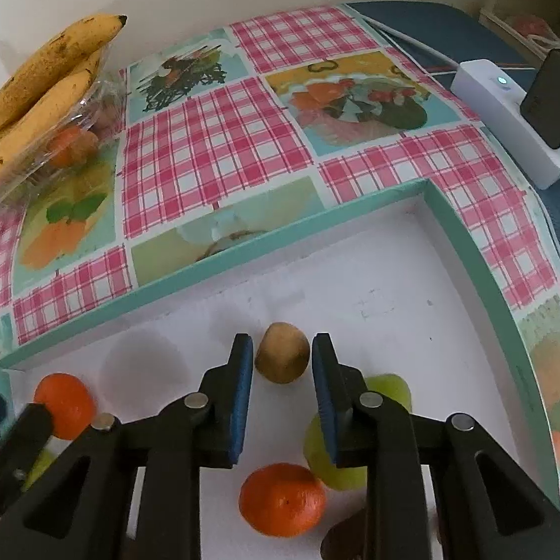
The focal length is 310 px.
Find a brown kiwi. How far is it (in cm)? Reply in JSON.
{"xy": [283, 361], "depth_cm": 12.4}
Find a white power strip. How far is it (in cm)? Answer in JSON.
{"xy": [515, 131], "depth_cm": 15.6}
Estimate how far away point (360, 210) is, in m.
0.14
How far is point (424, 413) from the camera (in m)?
0.12
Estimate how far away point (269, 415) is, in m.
0.13
